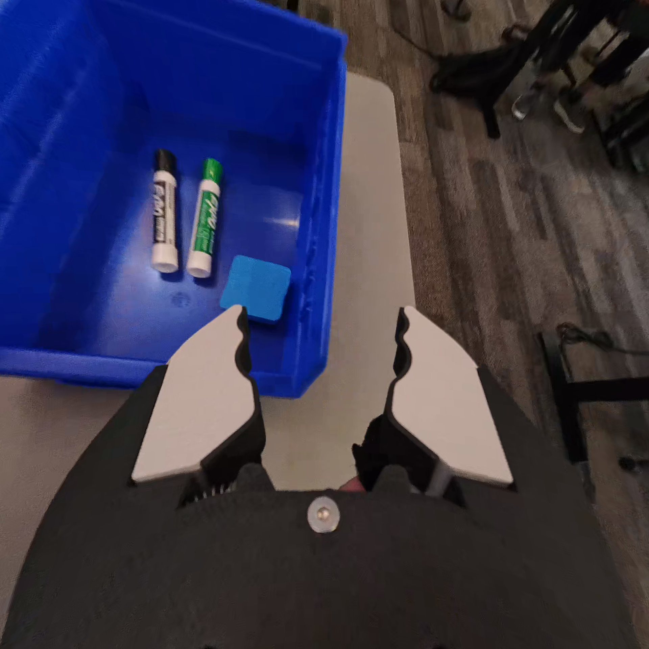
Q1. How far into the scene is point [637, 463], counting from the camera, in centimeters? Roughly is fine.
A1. 116

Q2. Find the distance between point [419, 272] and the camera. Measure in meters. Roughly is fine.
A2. 1.25

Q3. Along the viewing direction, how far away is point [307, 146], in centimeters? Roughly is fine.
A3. 31

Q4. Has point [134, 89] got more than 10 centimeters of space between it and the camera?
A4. yes

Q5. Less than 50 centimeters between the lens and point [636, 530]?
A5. no

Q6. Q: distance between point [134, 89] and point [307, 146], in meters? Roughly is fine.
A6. 0.17

